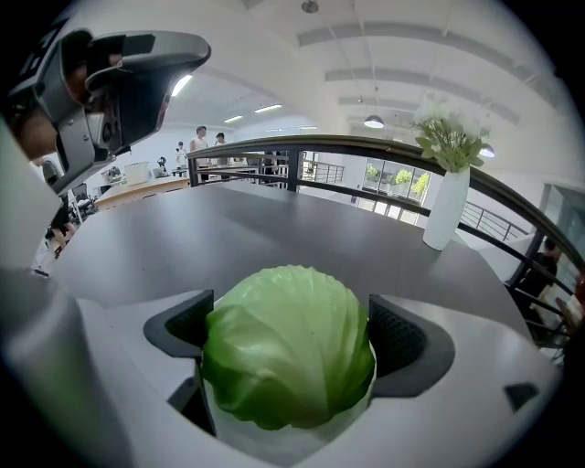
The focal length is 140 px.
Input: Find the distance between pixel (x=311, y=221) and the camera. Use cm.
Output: 32.7
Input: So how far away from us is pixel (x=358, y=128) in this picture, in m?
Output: 5.090
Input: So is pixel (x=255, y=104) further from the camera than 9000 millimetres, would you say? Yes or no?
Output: no
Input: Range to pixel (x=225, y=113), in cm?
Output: 516.8
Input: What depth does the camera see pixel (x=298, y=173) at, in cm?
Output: 72.1
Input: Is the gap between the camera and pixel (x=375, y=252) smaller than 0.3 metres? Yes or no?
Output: yes
